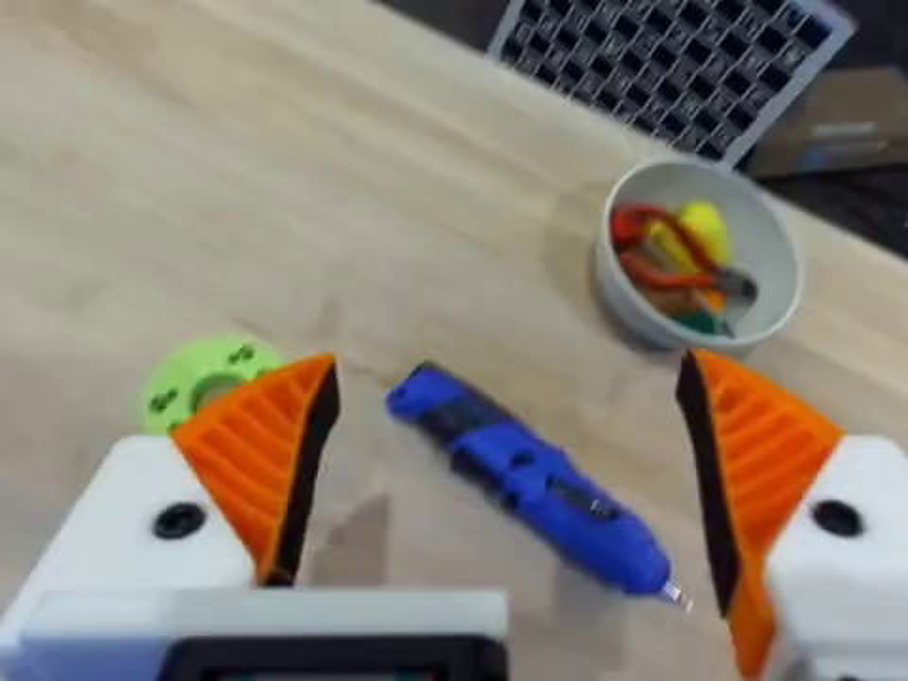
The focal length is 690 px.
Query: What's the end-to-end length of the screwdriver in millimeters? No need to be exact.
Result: 227
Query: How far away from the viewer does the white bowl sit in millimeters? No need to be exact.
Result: 496
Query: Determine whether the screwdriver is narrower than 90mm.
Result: Yes
